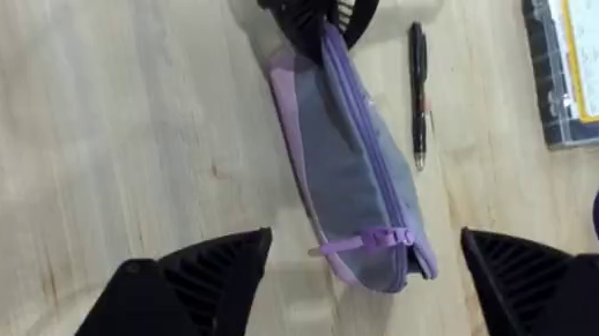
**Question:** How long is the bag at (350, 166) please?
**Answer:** I make the bag at (350, 166) about 180 millimeters.

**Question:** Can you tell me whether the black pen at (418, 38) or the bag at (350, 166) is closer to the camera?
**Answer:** The bag is in front.

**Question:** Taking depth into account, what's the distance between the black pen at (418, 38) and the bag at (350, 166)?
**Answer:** Roughly 181 millimeters.

